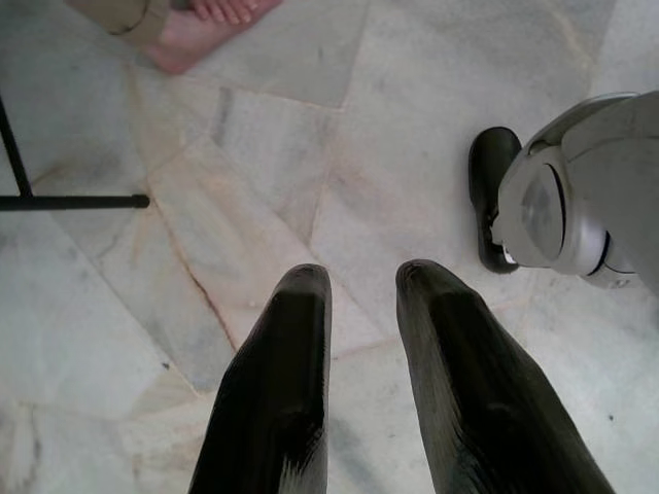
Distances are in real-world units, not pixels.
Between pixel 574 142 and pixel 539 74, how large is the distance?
1.408ft

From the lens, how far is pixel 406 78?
615mm

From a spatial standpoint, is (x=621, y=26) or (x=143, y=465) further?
(x=143, y=465)

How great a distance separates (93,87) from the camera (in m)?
0.78

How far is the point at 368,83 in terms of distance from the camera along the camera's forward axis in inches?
24.65

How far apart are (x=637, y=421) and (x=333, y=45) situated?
2.262ft

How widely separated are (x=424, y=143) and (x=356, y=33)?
19.6cm

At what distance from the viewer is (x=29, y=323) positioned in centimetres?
81.9

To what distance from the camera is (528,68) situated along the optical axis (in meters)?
0.58

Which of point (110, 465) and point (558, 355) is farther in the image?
point (110, 465)

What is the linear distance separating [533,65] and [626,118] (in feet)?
1.51

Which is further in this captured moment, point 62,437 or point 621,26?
point 62,437

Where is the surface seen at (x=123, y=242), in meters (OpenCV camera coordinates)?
(-0.375, -0.005, 0.745)

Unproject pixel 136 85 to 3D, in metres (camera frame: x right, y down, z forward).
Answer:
(-0.345, -0.280, 0.731)

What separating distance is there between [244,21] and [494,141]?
0.41m

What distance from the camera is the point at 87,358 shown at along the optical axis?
781mm

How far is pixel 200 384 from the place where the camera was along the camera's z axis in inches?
28.10

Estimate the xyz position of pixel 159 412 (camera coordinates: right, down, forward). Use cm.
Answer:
(-30.9, 29.7, 74.0)

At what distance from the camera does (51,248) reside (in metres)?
0.79

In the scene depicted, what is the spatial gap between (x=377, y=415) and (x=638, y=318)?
15.49 inches

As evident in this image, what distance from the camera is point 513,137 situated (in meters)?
0.56
